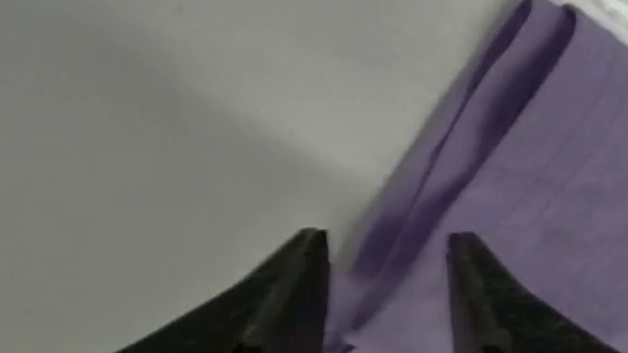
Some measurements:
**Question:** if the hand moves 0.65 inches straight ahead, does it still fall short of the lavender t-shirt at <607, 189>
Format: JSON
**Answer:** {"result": true}

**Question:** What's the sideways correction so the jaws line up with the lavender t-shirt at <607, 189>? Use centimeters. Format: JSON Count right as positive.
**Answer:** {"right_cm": 6.1}

